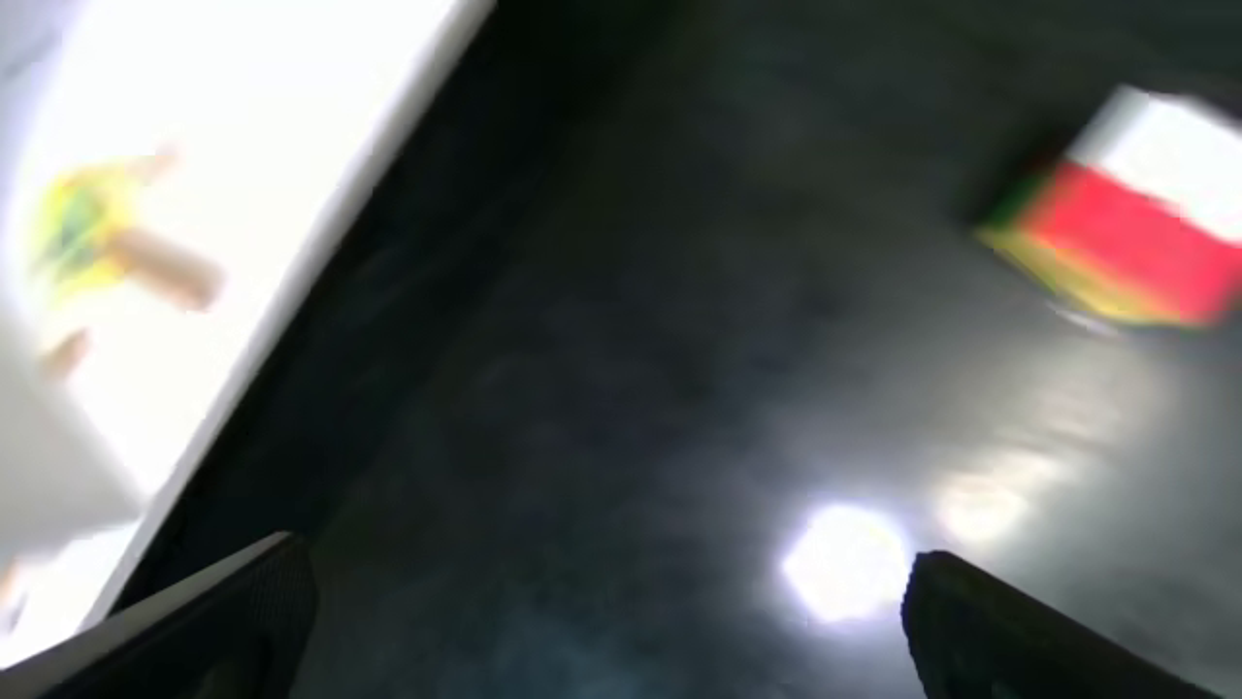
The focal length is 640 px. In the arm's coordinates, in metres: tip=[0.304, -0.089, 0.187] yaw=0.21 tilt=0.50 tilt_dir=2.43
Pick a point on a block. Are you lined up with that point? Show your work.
Block: at (1138, 222)
Spot straight below the gripper: (756, 387)
Offset right in the image: about 0.114 m
Offset up in the image: about 0.064 m
Image right, in the arm's axes = (cos(yaw), sin(yaw)) = (cos(0.21), sin(0.21)) = (0.978, 0.208)
Image up, in the arm's axes = (-sin(yaw), cos(yaw)) = (-0.208, 0.978)
Move = offset right * image right + offset up * image up = 0.114 * (0.978, 0.208) + 0.064 * (-0.208, 0.978) = (0.098, 0.086) m
New position = tip + move = (0.304, -0.089) + (0.098, 0.086) = (0.402, -0.003) m
Distance to move = sqrt(0.098^2 + 0.086^2) = 0.130 m
Lined up (within 0.02 m)? 0.130 >= 0.02, so no
